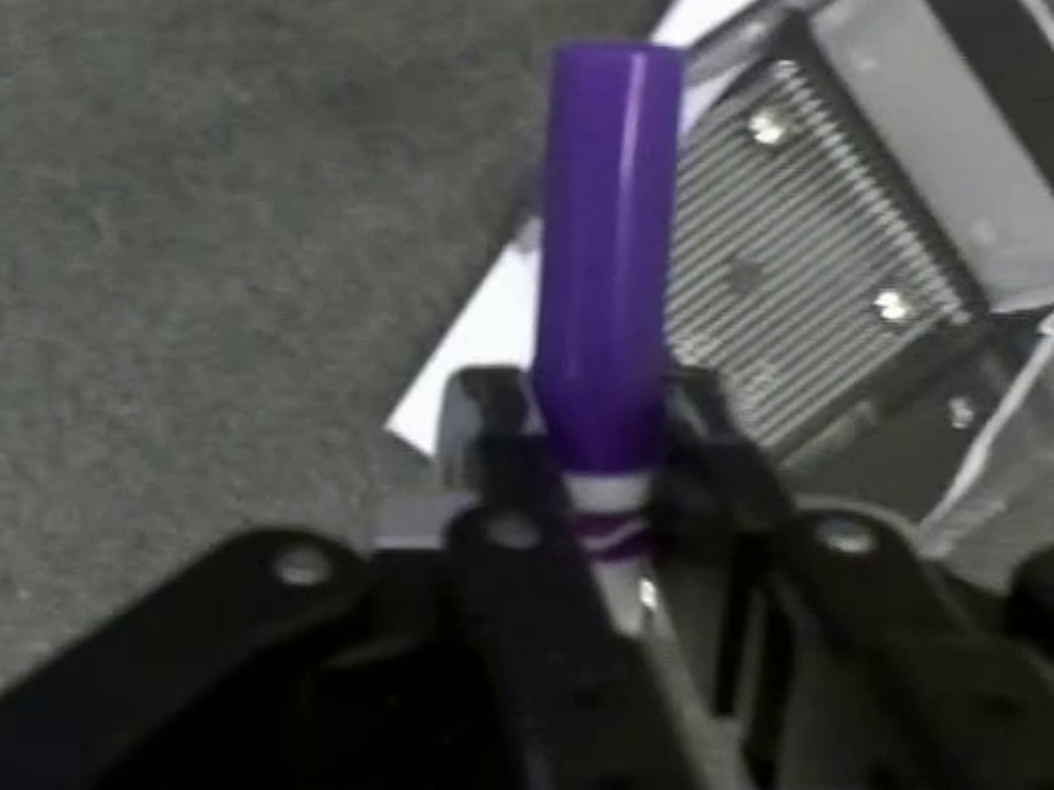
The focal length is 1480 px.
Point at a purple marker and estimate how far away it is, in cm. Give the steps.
Location: (621, 79)
Edges: (592, 515), (618, 42)
Span in pixels = √((618 − 592)² + (515 − 42)²) = 474 px
True span ≈ 5.0 cm
Depth = focal length × true span ÷ span in pixels = 1480 × 5.0 ÷ 474 = 15.6 cm
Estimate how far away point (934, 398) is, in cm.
35.0
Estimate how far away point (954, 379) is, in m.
0.350
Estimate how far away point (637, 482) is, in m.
0.159
